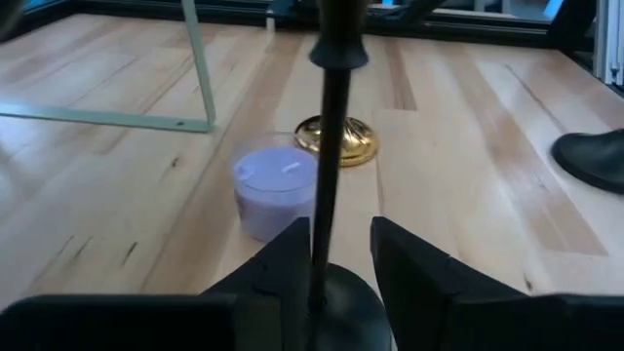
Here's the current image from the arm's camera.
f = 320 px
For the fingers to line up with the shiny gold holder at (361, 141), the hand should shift 0.03 m right.
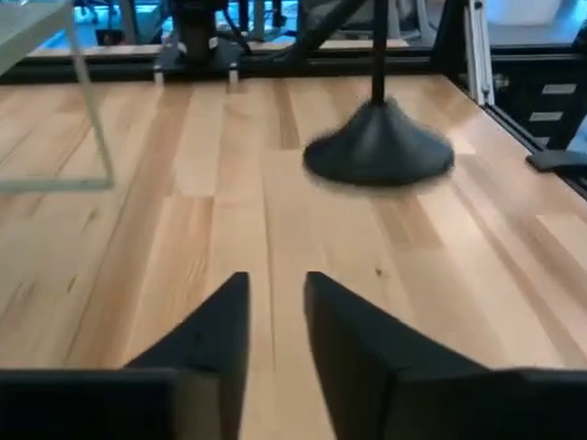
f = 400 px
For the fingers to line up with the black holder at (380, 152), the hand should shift 0.12 m right.
